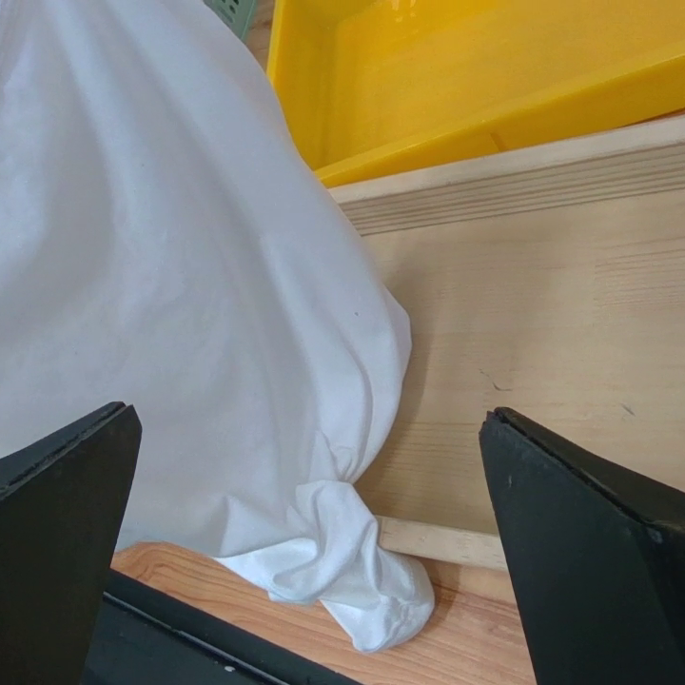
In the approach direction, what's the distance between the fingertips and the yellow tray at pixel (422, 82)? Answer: Looks like 15.1 inches.
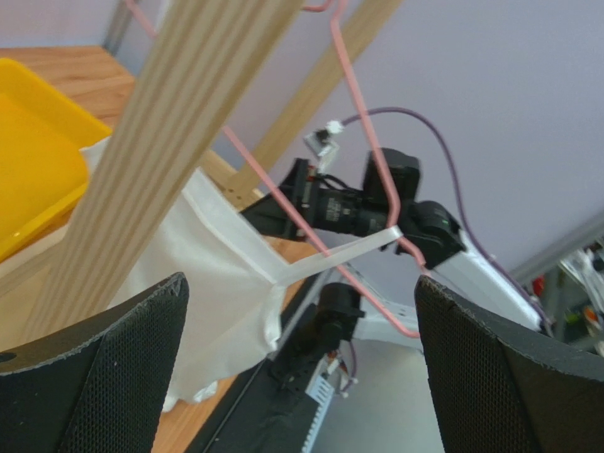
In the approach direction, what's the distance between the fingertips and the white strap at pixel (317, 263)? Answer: Looks like 4.1 inches.
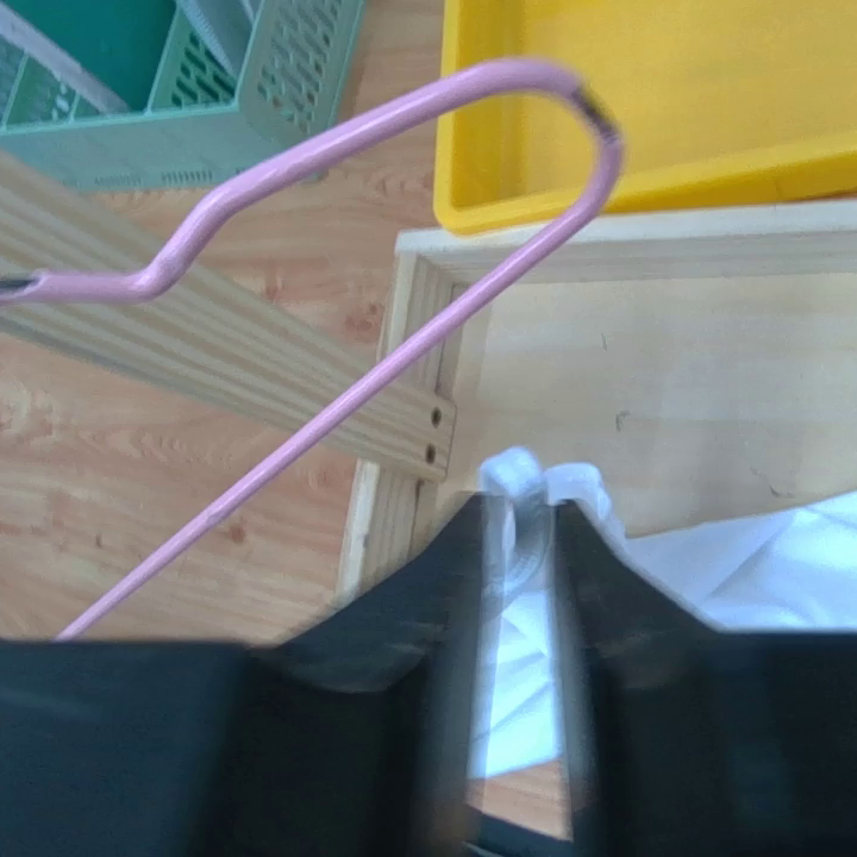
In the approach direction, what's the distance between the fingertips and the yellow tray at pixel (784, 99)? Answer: Looks like 13.4 inches.
